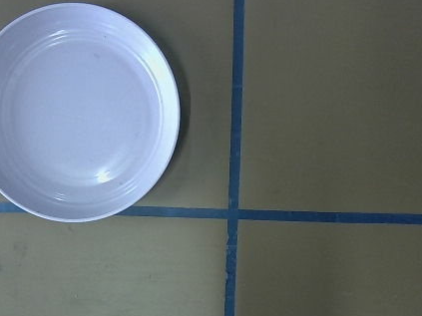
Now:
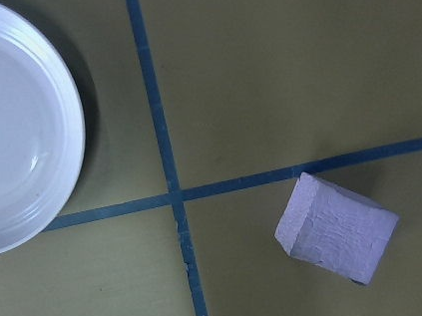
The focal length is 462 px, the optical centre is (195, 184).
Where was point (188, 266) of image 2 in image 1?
[228, 276]
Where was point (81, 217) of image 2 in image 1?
[150, 211]
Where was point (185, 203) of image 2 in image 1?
[239, 221]
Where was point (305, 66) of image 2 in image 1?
[367, 132]
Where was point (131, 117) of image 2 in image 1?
[213, 138]
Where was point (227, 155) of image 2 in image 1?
[285, 189]
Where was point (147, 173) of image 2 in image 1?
[214, 188]
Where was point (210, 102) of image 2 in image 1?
[281, 142]
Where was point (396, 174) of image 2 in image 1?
out of view
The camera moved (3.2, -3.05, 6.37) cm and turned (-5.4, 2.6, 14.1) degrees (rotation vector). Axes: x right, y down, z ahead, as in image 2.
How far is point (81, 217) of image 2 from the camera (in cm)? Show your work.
Match in image 1: (150, 211)
Lens distortion: small
With the camera's turn undone = (150, 211) rotated by (5.4, -2.6, -14.1) degrees = (132, 181)
Parallax in x = 132 − 81 = 51 px
Pixels from centre = 132 − 195 = -63 px
Depth = (focal length × move right − pixels from centre × move ahead) ÷ parallax = (462 × 3.2 − (-63) × 6.37) ÷ 51 = (1478.4 − (-401.31)) ÷ 51 = 1879.71 ÷ 51 = 36.9 cm
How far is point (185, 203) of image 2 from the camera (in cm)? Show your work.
Match in image 1: (239, 221)
Lens distortion: small
With the camera's turn undone = (239, 221) rotated by (5.4, -2.6, -14.1) degrees = (220, 169)
Parallax in x = 220 − 185 = 35 px
Pixels from centre = 220 − 195 = 25 px
Depth = (focal length × move right − pixels from centre × move ahead) ÷ parallax = (462 × 3.2 − 25 × 6.37) ÷ 35 = (1478.4 − 159.25) ÷ 35 = 1319.15 ÷ 35 = 37.7 cm
